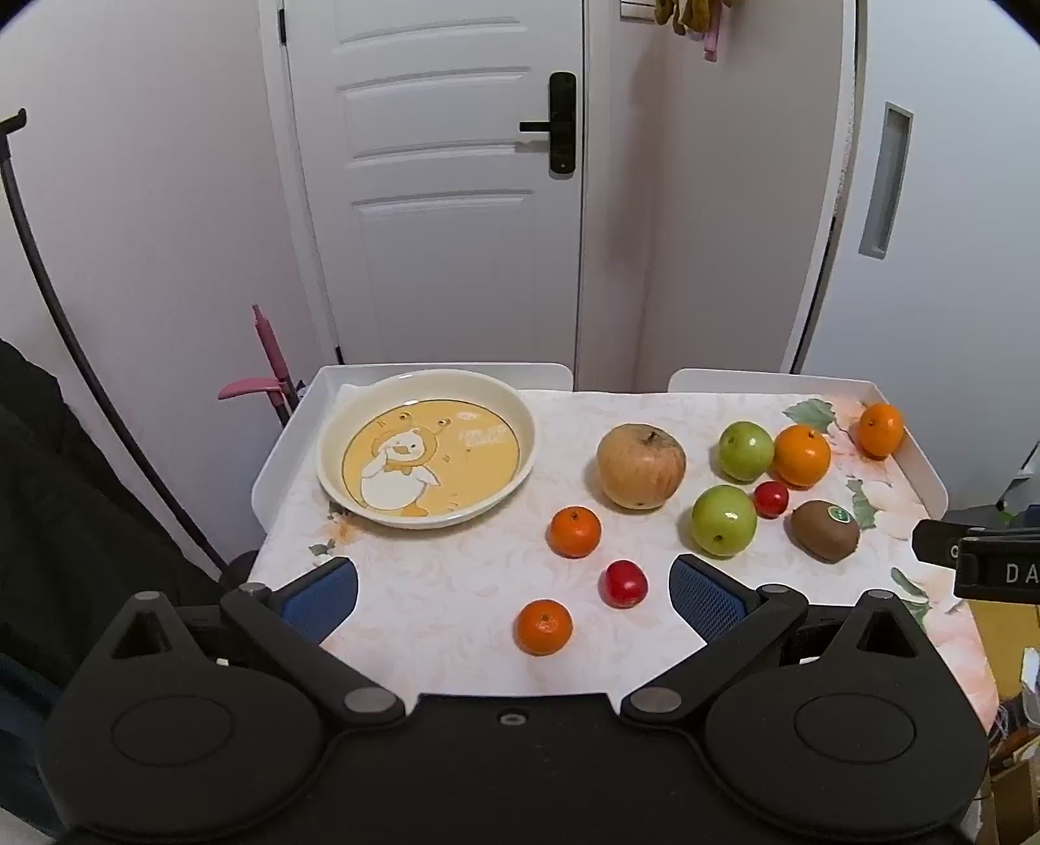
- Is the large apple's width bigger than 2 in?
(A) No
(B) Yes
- B
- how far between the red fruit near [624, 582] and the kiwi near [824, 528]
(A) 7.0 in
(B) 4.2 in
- A
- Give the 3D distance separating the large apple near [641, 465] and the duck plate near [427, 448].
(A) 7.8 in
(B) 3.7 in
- A
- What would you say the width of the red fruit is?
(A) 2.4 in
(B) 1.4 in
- B
